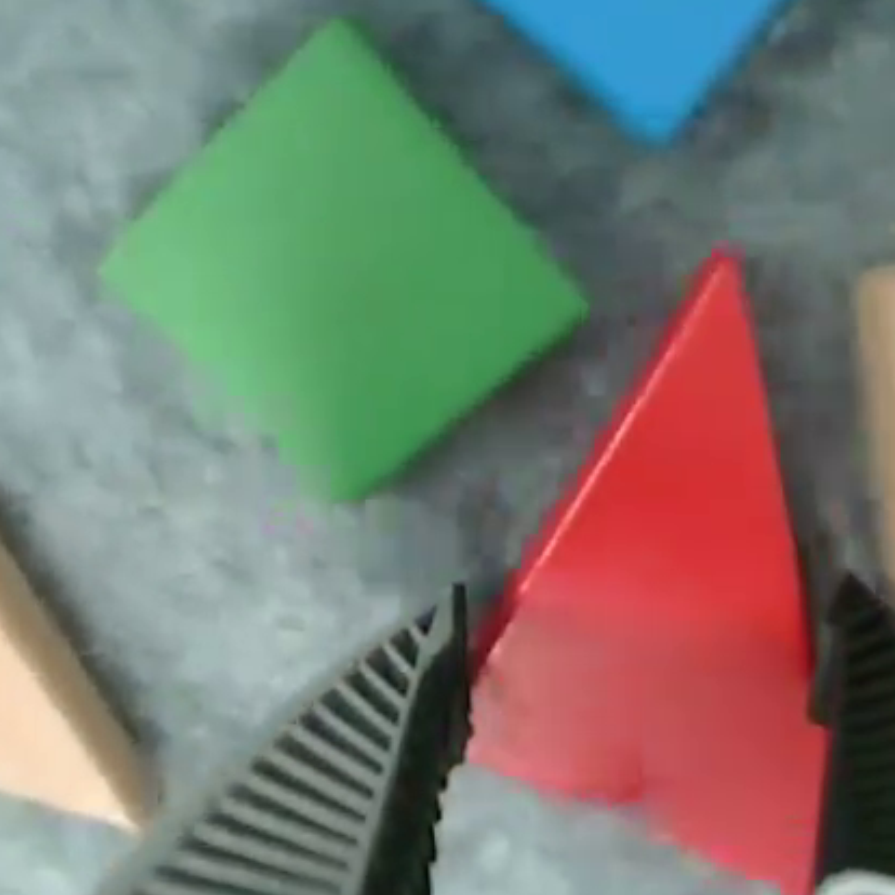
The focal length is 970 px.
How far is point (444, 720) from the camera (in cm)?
10.6
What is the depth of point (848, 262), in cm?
10.3
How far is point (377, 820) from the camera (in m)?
0.086
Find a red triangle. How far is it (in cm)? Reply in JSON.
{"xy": [647, 656], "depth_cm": 11.4}
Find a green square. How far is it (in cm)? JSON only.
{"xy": [329, 260], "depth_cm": 9.2}
